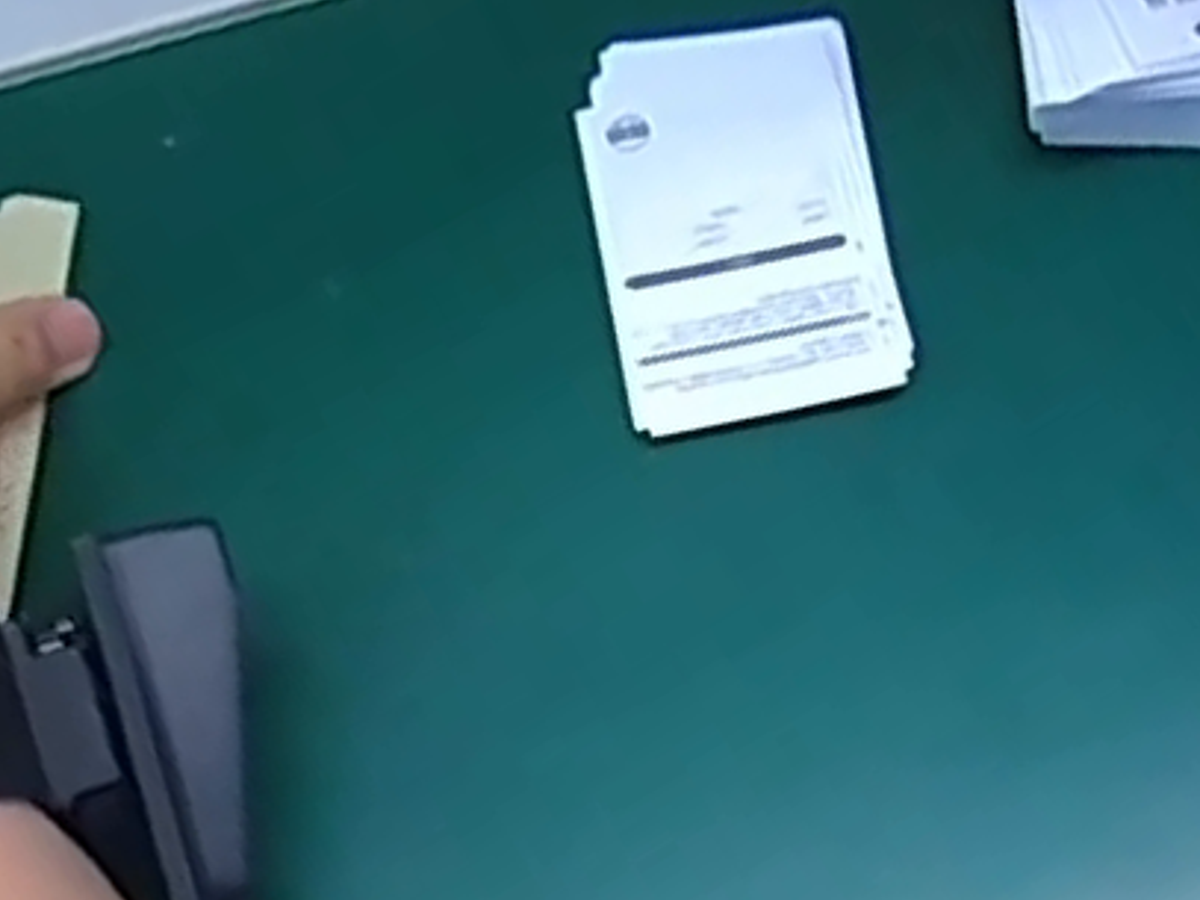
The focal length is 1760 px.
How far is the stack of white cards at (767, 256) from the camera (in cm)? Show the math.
Opposite edges: (703, 35), (778, 418)
Real size: about 8.8 cm
Size in the image = sqrt((778 - 703)^2 + (418 - 35)^2) = 390 px
Distance = focal length * real size / size in the image = 1760 * 8.8 / 390 = 39.7 cm
